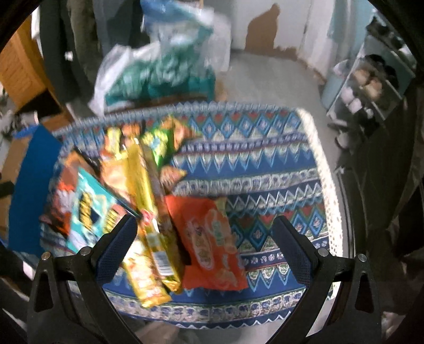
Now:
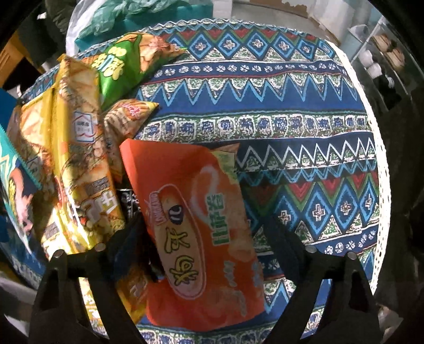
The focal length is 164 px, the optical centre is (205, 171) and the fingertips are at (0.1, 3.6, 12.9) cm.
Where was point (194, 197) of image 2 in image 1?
[206, 223]
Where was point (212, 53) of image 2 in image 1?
[217, 134]
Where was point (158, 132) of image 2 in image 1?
[186, 188]
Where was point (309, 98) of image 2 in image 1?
[275, 164]
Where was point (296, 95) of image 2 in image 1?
[267, 163]
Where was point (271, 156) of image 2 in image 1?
[250, 201]
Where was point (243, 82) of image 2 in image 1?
[235, 156]
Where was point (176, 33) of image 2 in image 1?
[193, 117]
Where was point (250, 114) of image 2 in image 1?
[239, 177]
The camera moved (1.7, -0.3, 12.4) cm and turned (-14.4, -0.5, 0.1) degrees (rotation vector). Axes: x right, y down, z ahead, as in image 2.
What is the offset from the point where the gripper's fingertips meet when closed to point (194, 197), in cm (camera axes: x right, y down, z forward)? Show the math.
Same point in image 1: (206, 223)
Lens distortion: too large to triangulate
Depth by eye ≈ 9.8 cm
Right of the camera = (x - centre x) * depth / focal length = (194 - 205) * 9.8 / 164 = -0.7 cm
Down from the camera = (y - centre y) * depth / focal length = (197 - 171) * 9.8 / 164 = 1.6 cm
From the fingertips = (right, down, depth) - fingertips = (-0.7, 1.6, 9.8) - (0.1, 3.6, 12.9) = (-0.8, -2.0, -3.1) cm
Between the fingers? no
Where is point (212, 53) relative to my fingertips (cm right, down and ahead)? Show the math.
Same point in image 1: (217, 134)
Lens distortion: too large to triangulate
Depth by eye ≈ 16.3 cm
Right of the camera ≈ 0.9 cm
Down from the camera ≈ -14.5 cm
From the fingertips = (right, down, depth) - fingertips = (0.9, -14.5, 16.3) - (0.1, 3.6, 12.9) = (0.8, -18.1, 3.4) cm
Between the fingers? no
